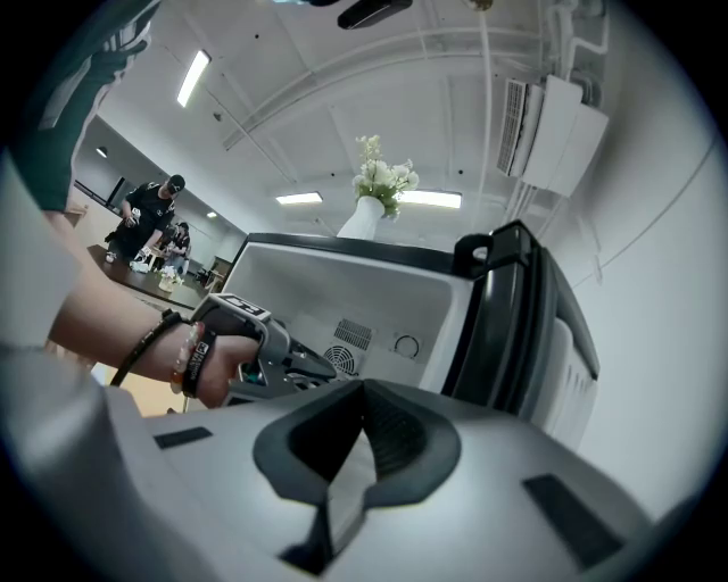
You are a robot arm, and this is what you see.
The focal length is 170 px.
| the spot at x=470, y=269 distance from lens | 0.123 metres. |
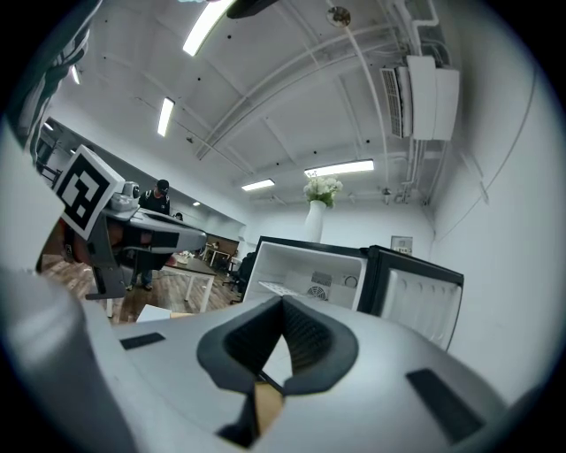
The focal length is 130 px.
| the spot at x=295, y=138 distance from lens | 2.402 metres. |
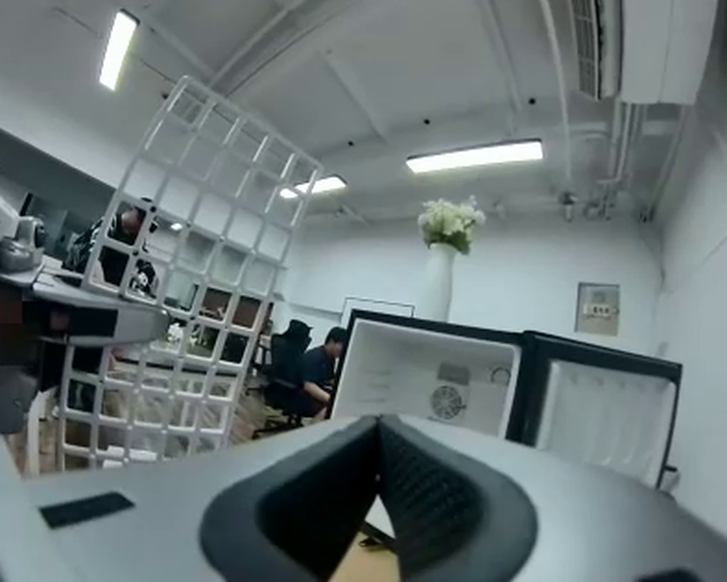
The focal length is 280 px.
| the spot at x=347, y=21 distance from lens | 1.652 metres. |
